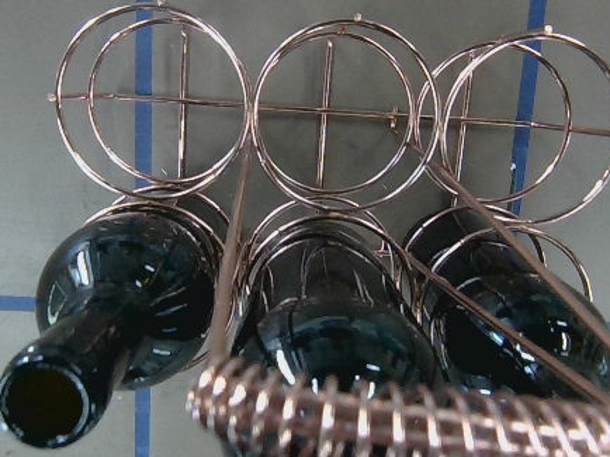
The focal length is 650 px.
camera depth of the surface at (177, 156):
16.0 inches
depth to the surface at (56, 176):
16.0 inches
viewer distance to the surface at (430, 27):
15.6 inches
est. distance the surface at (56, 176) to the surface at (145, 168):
2.2 inches
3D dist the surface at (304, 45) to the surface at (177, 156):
4.1 inches
